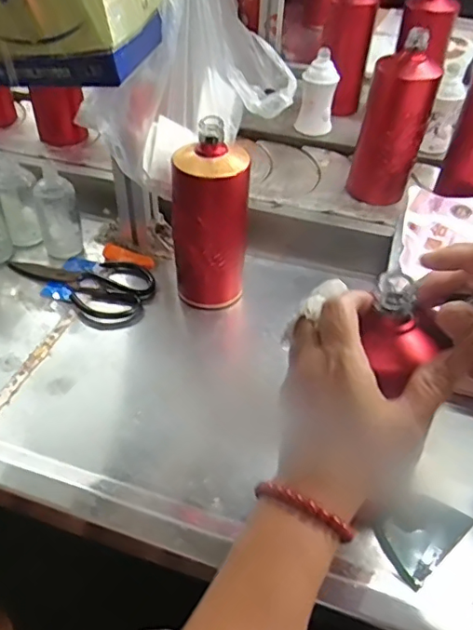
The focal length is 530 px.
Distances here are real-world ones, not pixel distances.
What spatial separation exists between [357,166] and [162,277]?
336mm

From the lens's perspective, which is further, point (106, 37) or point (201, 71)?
point (201, 71)

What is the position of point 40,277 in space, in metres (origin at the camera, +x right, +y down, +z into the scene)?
(-0.254, -0.048, 0.679)

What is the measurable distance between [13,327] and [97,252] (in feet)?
0.548

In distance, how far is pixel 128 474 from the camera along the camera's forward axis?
47.3 cm

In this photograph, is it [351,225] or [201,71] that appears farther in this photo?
[351,225]

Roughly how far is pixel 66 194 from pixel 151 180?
16.1 centimetres

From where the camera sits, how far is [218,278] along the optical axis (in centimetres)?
62.2

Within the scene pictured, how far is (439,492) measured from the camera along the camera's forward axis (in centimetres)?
57.1

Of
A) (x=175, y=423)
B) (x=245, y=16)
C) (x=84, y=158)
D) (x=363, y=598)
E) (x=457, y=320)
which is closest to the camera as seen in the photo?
(x=457, y=320)

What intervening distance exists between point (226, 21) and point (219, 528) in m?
0.531

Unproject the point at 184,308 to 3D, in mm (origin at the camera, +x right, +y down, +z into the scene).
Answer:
(-63, -7, 647)

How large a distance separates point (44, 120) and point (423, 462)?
2.539ft

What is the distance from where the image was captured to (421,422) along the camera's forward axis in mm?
302

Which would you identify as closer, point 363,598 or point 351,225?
point 363,598

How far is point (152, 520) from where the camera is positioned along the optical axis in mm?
433

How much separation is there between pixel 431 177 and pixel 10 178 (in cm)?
63.0

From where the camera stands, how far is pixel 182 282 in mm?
657

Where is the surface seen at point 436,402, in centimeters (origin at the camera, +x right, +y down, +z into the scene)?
(11.1, 4.9, 30.3)

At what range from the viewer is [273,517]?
11.59 inches

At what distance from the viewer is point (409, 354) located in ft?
1.132

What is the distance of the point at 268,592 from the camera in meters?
0.284

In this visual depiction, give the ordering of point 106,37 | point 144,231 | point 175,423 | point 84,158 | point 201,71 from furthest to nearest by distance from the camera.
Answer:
point 84,158 → point 144,231 → point 201,71 → point 175,423 → point 106,37
